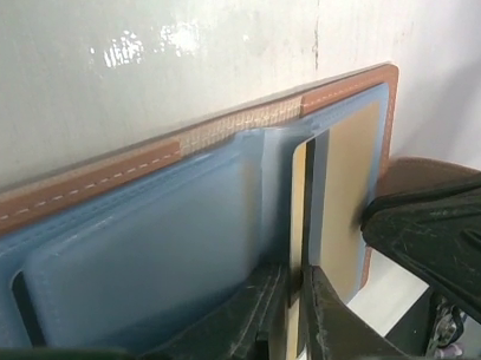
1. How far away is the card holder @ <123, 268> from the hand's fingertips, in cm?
6.4 centimeters
